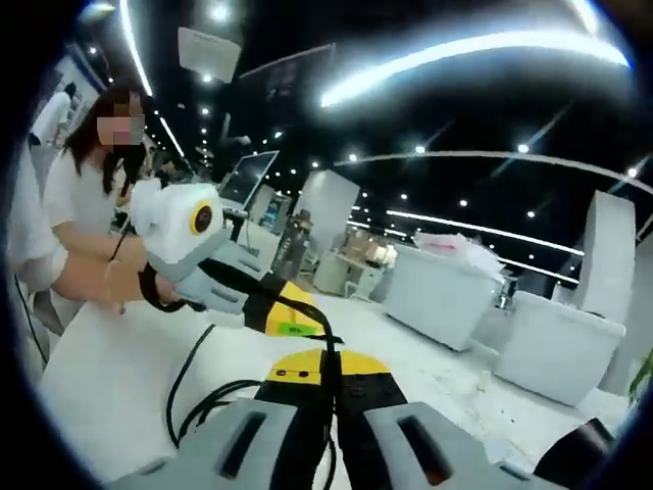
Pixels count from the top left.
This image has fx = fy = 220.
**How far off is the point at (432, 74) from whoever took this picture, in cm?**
Maybe 166cm.

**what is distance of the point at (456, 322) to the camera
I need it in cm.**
That's 57cm.

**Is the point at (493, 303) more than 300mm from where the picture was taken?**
Yep

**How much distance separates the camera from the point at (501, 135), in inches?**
Around 75in.

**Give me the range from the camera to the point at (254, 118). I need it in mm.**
Maybe 787mm.

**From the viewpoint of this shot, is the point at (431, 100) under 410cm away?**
Yep

